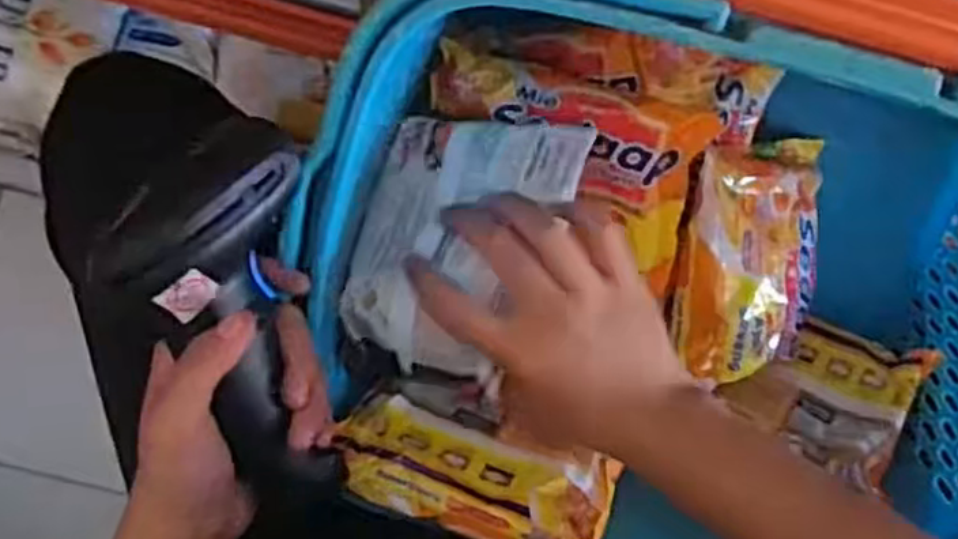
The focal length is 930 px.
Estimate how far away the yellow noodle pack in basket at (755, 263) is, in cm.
54.2
